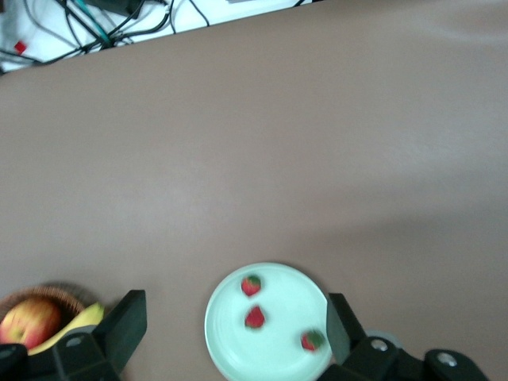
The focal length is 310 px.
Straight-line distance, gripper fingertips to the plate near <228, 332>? 14.4in.
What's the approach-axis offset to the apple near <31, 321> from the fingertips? 10.8in.
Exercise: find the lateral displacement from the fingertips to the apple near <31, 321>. Left by 12.7in.
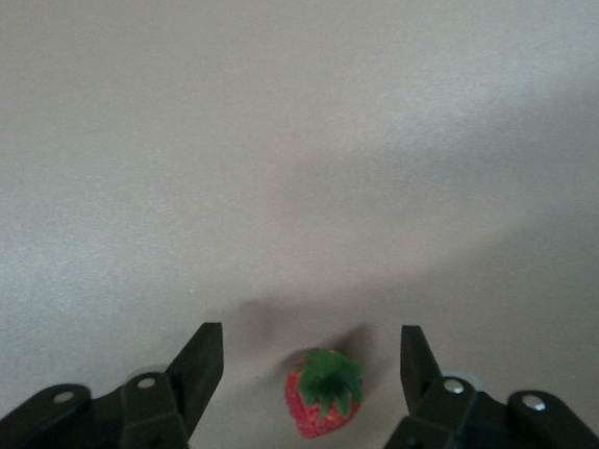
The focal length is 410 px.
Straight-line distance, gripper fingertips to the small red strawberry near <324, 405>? 0.8in.
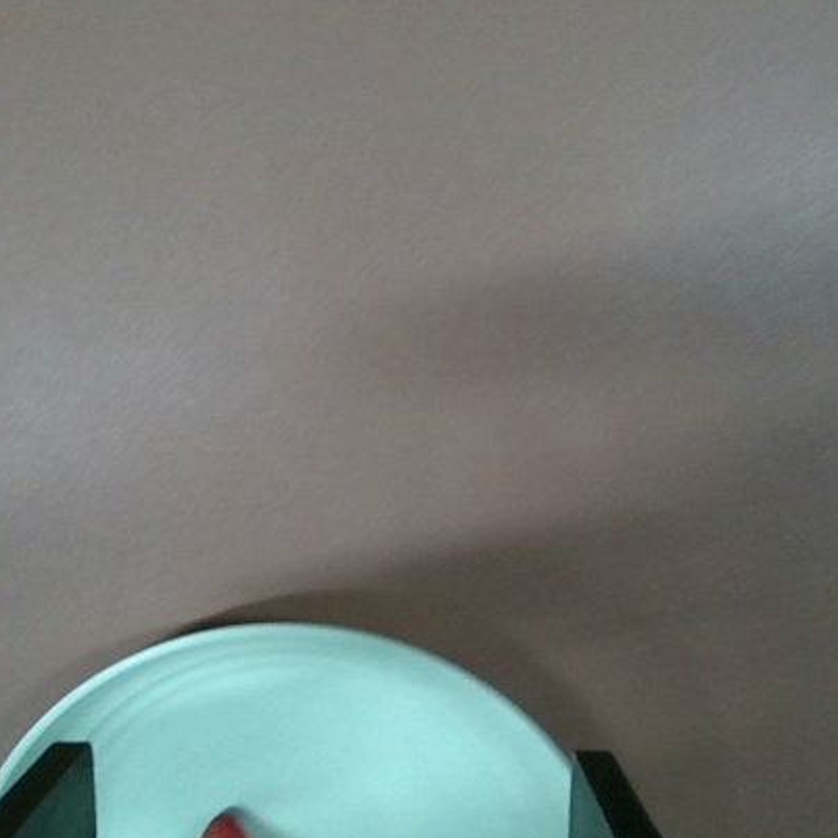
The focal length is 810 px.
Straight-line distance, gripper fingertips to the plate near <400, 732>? 3.6in.
